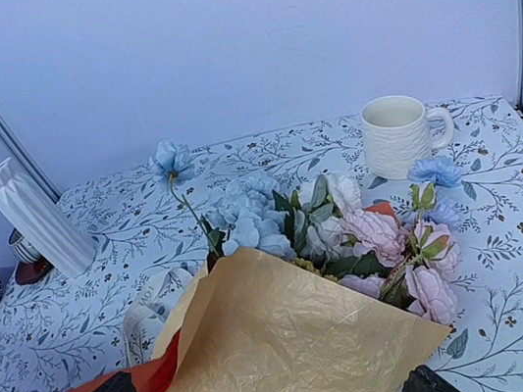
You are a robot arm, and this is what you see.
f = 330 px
1. In the displayed image, does the flowers lie down or up relative to the cream mug?
(a) up (b) down
b
2. Should the flowers be moved right or left so that it lands in the horizontal middle of the photo?
(a) left (b) right
a
3. Is the gripper to the left or right of the cream mug in the image?
(a) left (b) right
a
